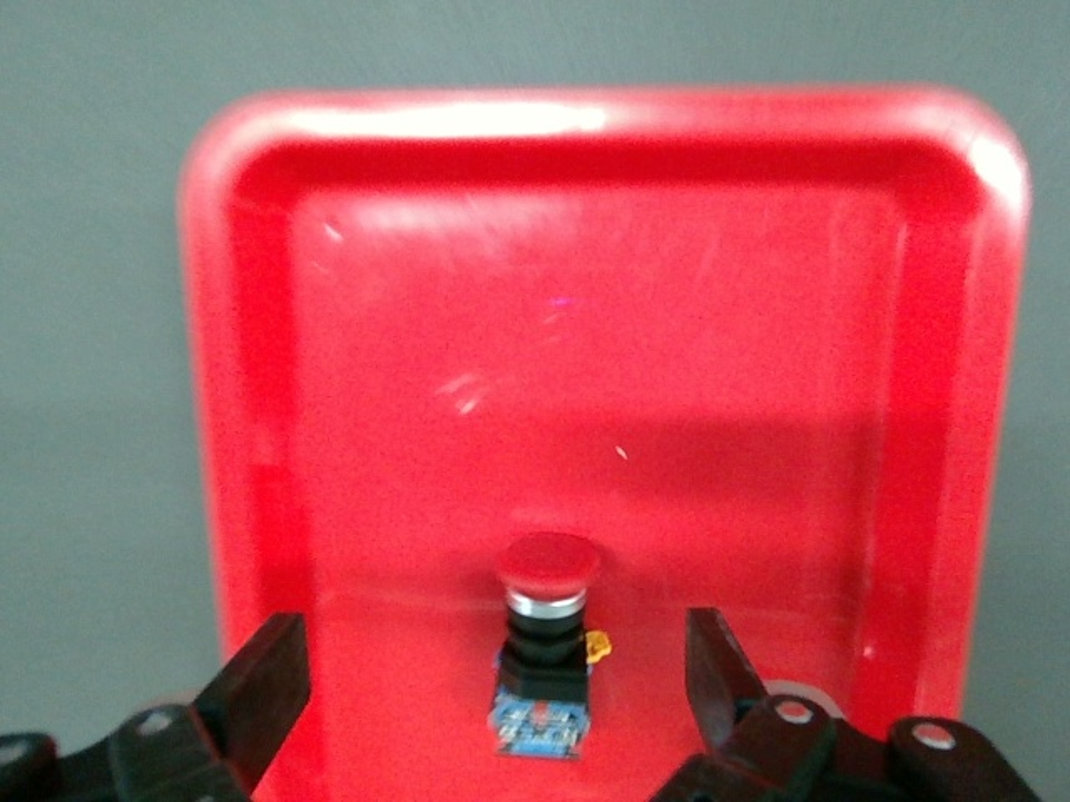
I'm curious how long the red-capped button is. approx. 0.038 metres
How much is the distance from the red-capped button at (x=547, y=567) to the red tray at (x=689, y=329)? approx. 0.102 metres
